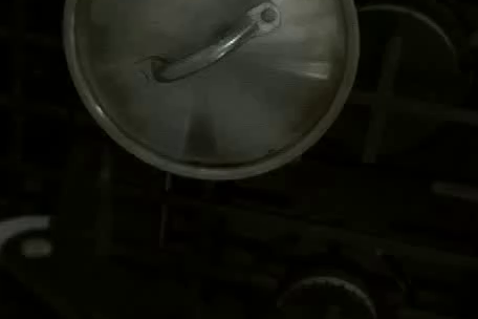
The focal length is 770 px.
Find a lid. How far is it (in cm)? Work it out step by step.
Pixel: (193, 1)
Opposite edges: (63, 35), (359, 35)
Apparent size = 359 - 63 = 296 px
True size ≈ 19.2 cm
Depth = focal length * true size / apparent size = 770 * 19.2 / 296 = 49.9 cm
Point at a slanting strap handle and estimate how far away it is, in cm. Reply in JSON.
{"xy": [217, 52], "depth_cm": 46.9}
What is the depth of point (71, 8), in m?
0.51
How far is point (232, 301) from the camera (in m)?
0.61
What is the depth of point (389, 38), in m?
0.48
